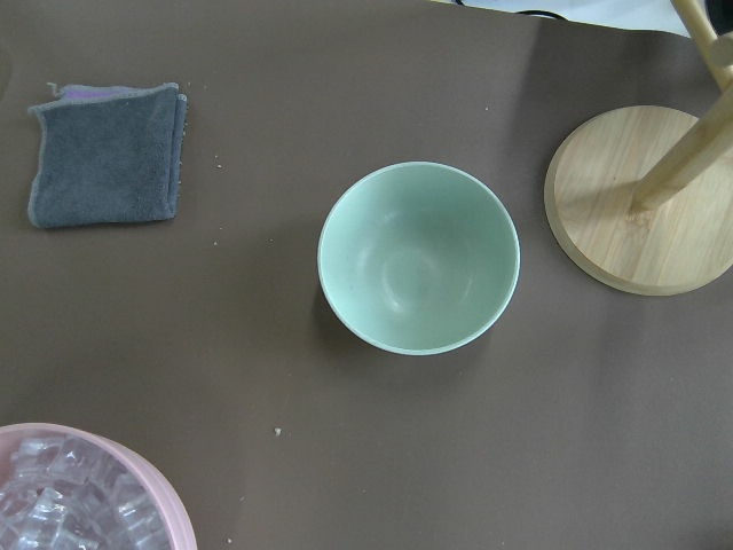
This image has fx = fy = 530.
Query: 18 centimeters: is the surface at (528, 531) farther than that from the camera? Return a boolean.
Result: True
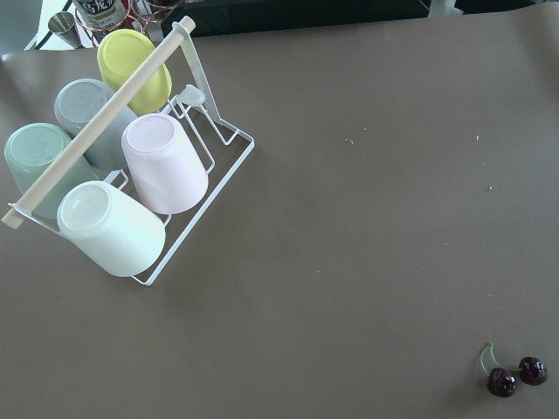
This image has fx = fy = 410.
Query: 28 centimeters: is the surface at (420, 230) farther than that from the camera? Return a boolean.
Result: True
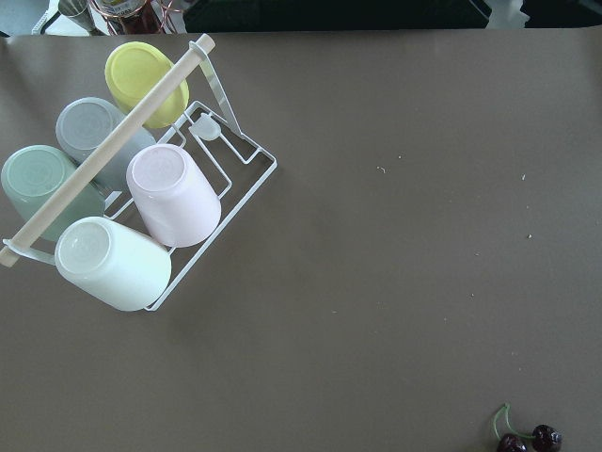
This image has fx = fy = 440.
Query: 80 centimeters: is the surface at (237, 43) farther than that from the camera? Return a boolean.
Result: False
